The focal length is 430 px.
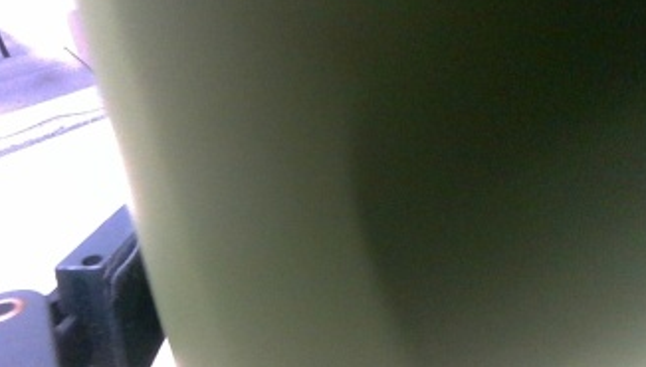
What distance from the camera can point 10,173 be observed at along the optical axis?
0.27m

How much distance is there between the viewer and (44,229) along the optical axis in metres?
0.24

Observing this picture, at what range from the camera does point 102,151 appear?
296 millimetres

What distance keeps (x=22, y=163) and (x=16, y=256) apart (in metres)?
0.08

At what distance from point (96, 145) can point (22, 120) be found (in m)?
1.42

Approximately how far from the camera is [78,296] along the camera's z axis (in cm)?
6.7

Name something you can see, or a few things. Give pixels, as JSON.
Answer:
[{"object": "bottle", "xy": [446, 177]}]

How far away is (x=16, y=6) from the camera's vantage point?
3.948 ft

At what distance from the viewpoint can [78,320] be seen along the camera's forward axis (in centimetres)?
6.8

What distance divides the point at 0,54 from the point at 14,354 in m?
2.19

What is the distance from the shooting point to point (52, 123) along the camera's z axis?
1423 millimetres

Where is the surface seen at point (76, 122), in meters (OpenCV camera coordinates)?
(-0.832, -0.208, 1.437)

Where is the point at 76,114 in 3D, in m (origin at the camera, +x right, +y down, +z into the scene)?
(-0.851, -0.240, 1.469)

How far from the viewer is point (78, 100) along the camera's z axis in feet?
5.02
